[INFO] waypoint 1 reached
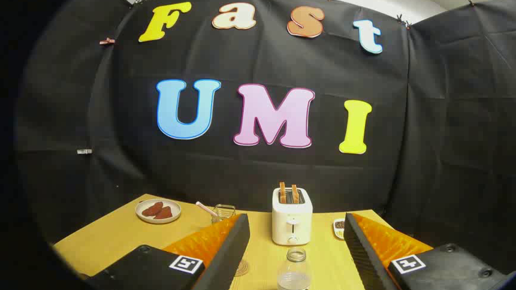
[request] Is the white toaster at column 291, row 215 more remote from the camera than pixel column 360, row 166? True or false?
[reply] False.
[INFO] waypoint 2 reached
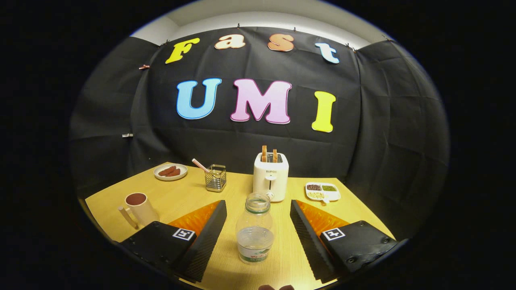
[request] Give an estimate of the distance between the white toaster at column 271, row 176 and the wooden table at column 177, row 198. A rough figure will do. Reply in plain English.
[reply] 38cm or so.
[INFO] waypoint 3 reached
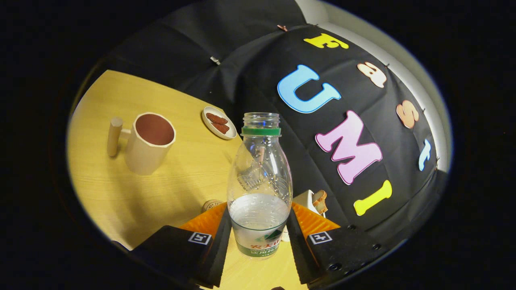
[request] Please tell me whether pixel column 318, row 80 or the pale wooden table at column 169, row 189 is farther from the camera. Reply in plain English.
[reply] Pixel column 318, row 80, by depth.
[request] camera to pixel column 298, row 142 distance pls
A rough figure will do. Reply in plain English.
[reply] That's 63cm.
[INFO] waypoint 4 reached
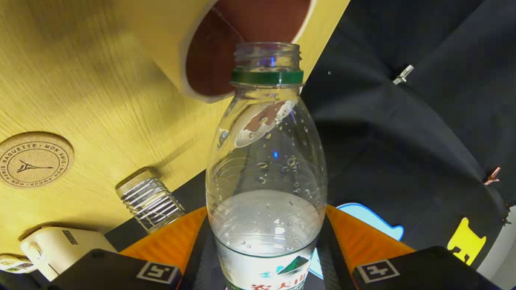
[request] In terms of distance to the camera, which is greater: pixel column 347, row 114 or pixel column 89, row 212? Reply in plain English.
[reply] That's pixel column 347, row 114.
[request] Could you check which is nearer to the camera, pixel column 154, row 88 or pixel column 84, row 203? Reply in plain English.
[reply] Pixel column 154, row 88 is the nearer one.
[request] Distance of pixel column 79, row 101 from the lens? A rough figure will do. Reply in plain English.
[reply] Somewhere near 23cm.
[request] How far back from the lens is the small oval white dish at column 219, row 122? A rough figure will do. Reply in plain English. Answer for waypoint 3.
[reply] Roughly 64cm.
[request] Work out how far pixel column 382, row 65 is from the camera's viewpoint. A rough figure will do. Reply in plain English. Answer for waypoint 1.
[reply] I'd estimate 80cm.
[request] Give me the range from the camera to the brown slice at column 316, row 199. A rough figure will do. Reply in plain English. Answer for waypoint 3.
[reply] It's 35cm away.
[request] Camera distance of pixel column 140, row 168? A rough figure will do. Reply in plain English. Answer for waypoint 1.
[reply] Around 91cm.
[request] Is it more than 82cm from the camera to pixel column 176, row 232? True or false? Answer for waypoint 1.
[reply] False.
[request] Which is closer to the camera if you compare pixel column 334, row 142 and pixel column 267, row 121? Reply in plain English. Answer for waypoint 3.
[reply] Pixel column 267, row 121 is the nearer one.
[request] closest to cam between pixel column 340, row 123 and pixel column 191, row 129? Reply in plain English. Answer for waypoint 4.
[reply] Going with pixel column 191, row 129.
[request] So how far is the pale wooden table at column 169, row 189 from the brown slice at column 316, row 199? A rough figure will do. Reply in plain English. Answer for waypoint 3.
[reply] Estimated: 40cm.
